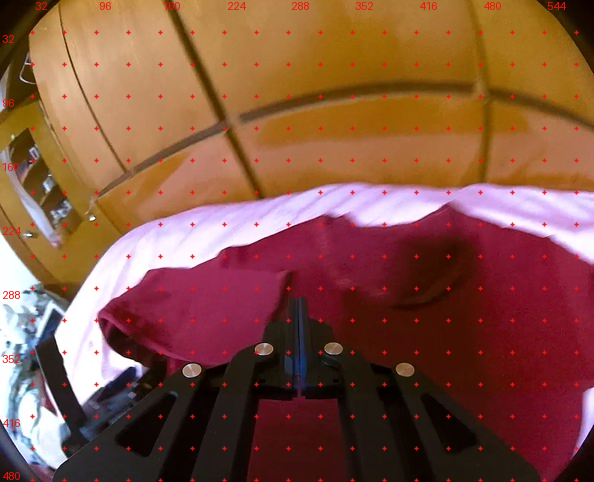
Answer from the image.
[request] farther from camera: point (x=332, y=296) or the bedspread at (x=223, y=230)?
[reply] The bedspread at (x=223, y=230).
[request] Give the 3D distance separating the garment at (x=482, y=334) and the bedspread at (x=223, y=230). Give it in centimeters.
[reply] ~35.3 centimetres.
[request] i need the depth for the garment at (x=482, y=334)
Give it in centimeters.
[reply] ~12.0 centimetres.
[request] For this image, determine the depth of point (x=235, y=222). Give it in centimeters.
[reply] ~34.7 centimetres.
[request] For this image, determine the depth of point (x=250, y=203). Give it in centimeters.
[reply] ~36.9 centimetres.
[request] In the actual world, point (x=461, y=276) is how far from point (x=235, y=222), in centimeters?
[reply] ~30.9 centimetres.
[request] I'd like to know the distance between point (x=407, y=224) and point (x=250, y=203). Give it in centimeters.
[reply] ~25.2 centimetres.
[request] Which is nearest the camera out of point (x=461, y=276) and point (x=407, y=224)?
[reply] Point (x=461, y=276).
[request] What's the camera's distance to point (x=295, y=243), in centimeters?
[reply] ~23.2 centimetres.
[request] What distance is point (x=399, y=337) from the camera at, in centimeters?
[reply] ~14.8 centimetres.
